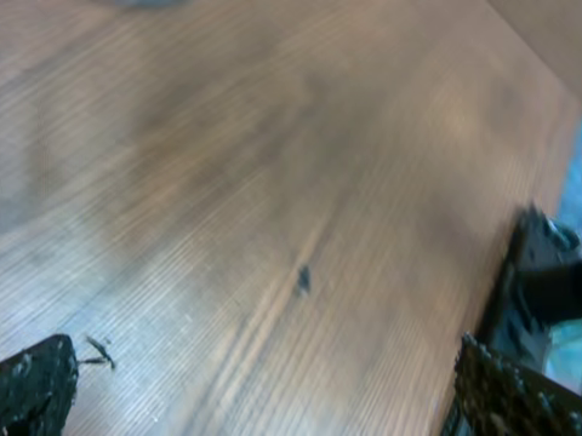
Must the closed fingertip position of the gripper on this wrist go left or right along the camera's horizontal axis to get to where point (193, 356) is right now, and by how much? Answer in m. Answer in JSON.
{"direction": "left", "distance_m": 0.064}

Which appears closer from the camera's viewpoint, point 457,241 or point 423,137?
point 457,241

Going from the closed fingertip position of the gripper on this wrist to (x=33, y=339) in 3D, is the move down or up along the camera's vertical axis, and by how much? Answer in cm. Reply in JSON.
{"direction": "down", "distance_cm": 4.3}

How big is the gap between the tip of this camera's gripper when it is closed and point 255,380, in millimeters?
219

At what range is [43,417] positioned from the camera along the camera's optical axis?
0.262 ft

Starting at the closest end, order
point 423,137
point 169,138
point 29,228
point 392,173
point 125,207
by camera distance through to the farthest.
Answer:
1. point 29,228
2. point 125,207
3. point 169,138
4. point 392,173
5. point 423,137

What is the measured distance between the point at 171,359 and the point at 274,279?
104 millimetres

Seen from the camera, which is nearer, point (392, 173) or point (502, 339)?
point (502, 339)

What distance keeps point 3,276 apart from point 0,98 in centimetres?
13.6

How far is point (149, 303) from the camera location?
0.278 m

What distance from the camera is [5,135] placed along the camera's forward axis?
272 mm

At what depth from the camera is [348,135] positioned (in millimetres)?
440

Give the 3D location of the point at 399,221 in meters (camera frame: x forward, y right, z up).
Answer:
(0.428, 0.116, -0.003)

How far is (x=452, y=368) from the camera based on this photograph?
1.274 ft

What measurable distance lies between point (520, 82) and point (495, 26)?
127mm

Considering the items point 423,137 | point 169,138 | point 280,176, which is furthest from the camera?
point 423,137

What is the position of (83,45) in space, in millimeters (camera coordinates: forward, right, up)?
(327, -178, 148)

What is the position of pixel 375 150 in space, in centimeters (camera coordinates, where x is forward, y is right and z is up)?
(45.1, 9.5, 7.6)

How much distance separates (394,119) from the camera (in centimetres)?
48.9

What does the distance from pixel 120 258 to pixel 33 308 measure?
0.204 ft

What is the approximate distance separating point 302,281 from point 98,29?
0.287m

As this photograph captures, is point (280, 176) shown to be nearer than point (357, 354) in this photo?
No

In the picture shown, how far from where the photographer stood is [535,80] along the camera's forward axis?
72.2 cm

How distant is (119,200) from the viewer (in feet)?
0.965

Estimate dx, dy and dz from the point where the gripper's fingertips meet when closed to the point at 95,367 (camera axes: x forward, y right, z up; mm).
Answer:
(153, -121, -63)

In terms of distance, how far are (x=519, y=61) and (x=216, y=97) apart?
618 mm

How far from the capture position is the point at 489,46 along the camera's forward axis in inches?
27.07
